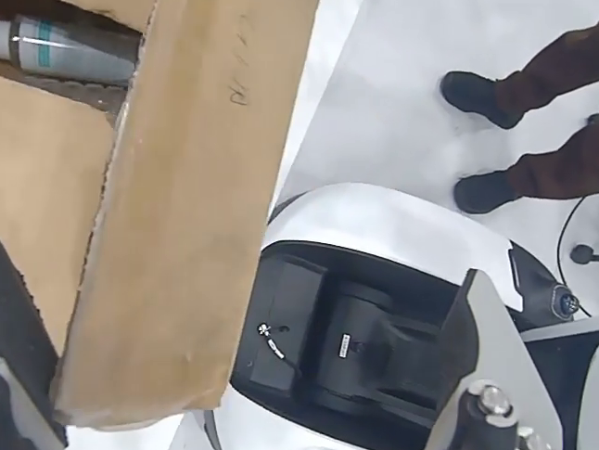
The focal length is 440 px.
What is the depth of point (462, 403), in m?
0.084
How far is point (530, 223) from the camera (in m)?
1.316
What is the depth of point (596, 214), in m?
1.399
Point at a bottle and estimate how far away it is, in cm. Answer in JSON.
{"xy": [41, 47], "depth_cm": 31.6}
